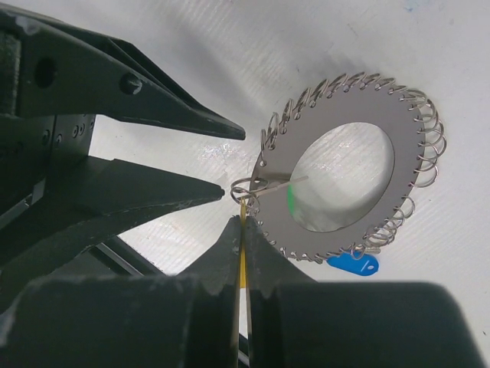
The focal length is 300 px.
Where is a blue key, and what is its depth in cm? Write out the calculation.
Location: (352, 264)
Endpoints: (328, 258), (378, 267)
Span in the image = √((378 - 328)² + (267 - 258)²) = 51 px
Physical span ≈ 4.8 cm
Distance from the camera = focal length × physical span / span in the image = 300 × 4.8 / 51 = 28.2 cm
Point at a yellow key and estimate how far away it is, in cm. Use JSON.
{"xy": [243, 230], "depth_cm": 12.4}
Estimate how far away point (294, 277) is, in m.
0.079
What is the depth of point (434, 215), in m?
0.259
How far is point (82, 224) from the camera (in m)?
0.111
